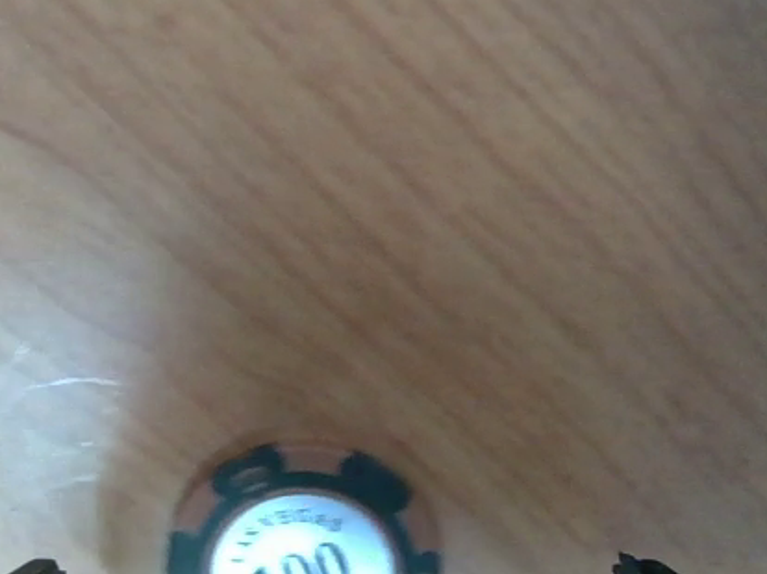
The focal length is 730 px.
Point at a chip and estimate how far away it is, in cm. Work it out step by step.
Pixel: (302, 545)
Edge pixels: (167, 567), (440, 567)
Span in pixels = 440 - 167 = 273 px
True span ≈ 4.0 cm
Depth = focal length × true span / span in pixels = 730 × 4.0 / 273 = 10.7 cm
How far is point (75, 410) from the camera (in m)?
0.102
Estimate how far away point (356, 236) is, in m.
0.095
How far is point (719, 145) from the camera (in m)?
0.092
